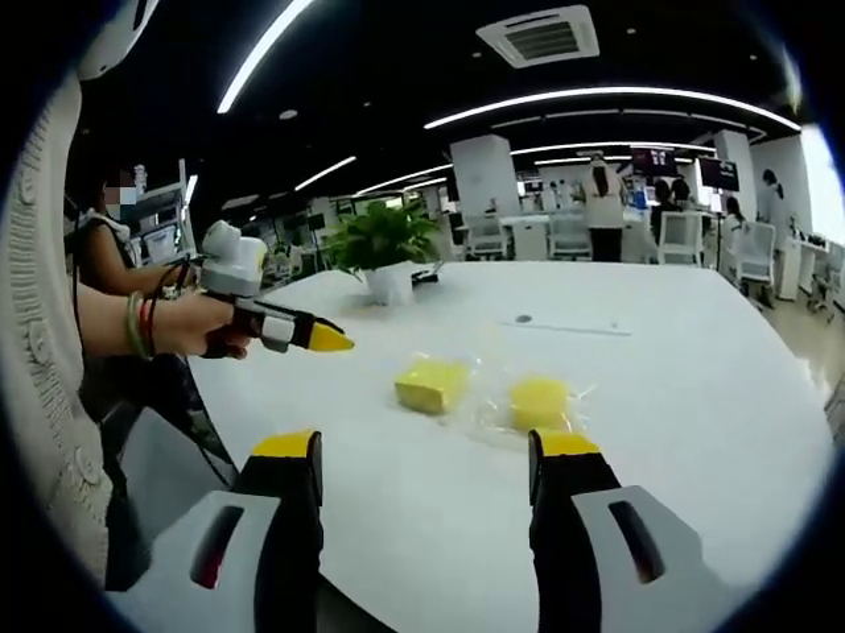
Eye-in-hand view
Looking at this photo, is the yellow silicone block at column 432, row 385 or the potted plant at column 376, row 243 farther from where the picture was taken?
The potted plant
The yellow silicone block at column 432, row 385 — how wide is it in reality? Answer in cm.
10.5 centimeters
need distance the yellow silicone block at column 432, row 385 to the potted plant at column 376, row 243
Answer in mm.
519 millimeters
